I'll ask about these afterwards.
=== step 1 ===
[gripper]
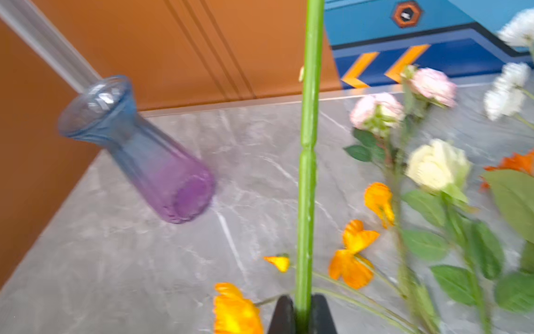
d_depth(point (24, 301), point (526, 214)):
0.297 m
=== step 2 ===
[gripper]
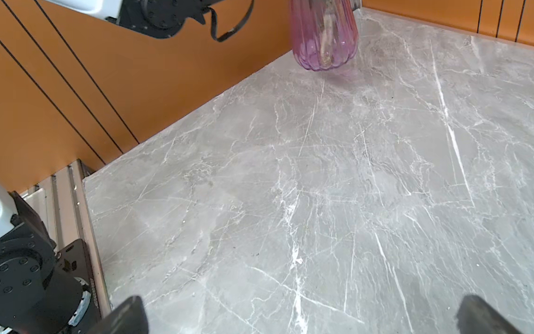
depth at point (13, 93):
0.562 m
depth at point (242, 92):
0.645 m
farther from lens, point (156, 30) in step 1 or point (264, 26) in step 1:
Point (156, 30) in step 1
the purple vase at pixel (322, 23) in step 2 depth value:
0.426 m
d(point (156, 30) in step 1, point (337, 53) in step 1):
0.366 m
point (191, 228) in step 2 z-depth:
0.454 m
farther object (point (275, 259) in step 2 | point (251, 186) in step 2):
Point (251, 186) in step 2
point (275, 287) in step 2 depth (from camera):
0.361 m
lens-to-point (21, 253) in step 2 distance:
0.333 m
